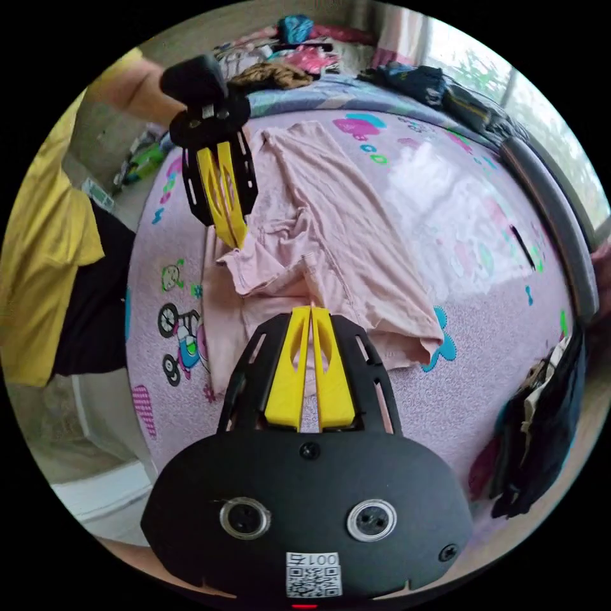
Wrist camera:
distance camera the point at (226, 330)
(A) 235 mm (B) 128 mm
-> (A)
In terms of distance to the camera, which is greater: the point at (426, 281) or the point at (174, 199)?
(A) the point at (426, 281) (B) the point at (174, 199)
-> (B)
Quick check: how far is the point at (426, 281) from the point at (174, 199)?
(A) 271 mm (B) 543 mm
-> (B)
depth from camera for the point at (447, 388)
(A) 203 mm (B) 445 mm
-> (A)
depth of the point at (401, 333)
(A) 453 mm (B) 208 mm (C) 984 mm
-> (B)
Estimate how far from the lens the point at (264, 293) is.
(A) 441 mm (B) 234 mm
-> (B)
